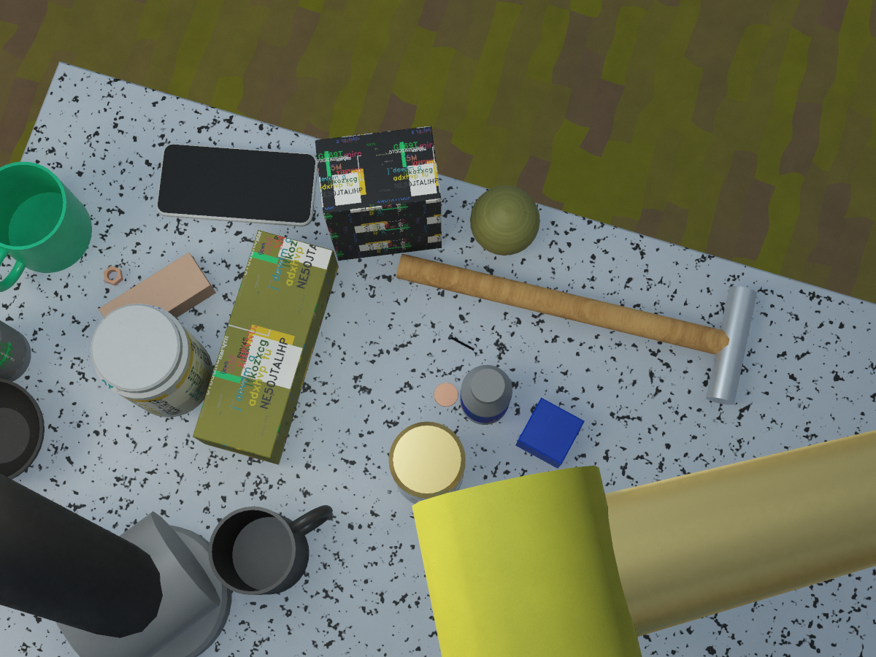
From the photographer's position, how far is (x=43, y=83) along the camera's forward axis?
6.860 ft

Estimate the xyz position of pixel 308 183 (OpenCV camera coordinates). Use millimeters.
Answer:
(-127, -142, 1287)

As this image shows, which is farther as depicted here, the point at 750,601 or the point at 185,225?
the point at 185,225

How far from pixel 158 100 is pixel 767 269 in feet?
3.520

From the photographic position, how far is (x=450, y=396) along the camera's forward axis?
125.1 centimetres

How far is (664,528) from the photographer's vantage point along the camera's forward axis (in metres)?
0.636

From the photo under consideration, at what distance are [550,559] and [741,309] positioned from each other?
70.2 centimetres

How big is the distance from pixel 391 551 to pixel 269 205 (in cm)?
35.5

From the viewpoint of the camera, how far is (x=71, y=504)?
123.5cm

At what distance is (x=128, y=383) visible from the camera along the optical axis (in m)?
1.103

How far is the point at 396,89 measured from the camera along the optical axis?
208.6 centimetres

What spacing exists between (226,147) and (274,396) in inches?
10.64

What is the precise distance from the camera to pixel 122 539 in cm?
102.3

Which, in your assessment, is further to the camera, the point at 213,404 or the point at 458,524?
the point at 213,404

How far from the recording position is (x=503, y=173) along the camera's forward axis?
2.058 meters

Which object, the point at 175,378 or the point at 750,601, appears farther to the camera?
the point at 175,378

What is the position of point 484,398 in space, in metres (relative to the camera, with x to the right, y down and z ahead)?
(0.041, 0.062, 1.157)
